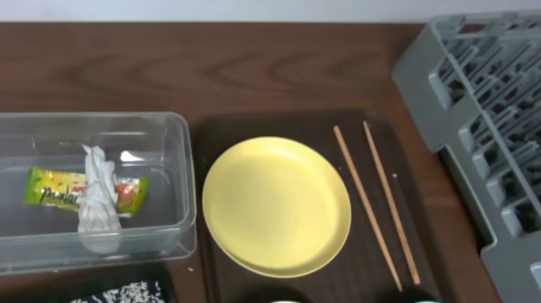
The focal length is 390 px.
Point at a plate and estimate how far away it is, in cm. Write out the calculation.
Location: (274, 192)
Endpoints: (203, 207), (350, 207)
Size in pixels = 350 - 203 = 147 px
Actual size ≈ 18.3 cm
Depth = focal length · actual size / size in pixels = 390 · 18.3 / 147 = 48.6 cm
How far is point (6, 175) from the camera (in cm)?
45.0
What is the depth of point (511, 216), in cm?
45.6
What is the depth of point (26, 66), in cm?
52.1
